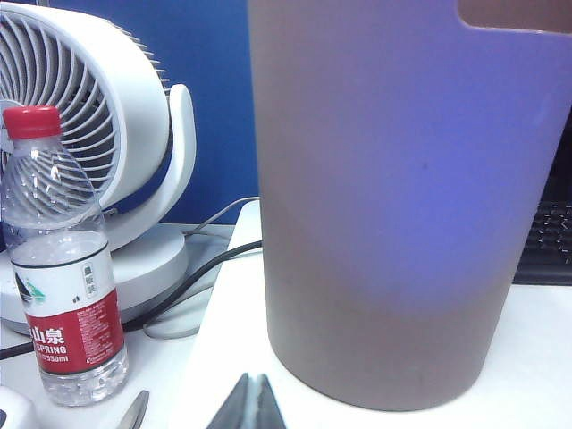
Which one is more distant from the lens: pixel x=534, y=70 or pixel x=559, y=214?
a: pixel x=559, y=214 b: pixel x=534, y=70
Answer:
a
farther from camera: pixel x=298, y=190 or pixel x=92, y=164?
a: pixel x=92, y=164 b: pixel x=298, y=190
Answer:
a
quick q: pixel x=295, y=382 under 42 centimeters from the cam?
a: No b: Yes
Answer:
b
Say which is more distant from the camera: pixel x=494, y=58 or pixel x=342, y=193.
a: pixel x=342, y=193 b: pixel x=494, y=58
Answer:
a
